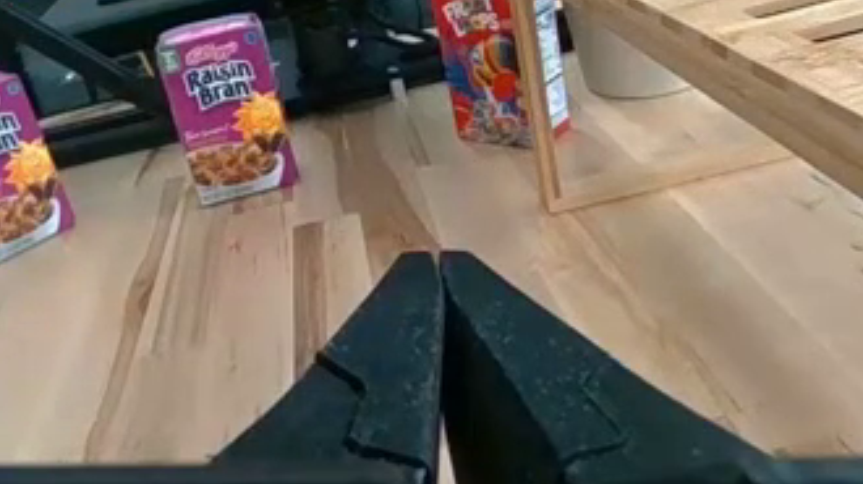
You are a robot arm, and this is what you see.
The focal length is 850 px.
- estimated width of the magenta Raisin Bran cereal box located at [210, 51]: 7.3 cm.
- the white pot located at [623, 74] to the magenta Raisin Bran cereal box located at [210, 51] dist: 30.4 cm.
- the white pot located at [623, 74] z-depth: 63.2 cm.
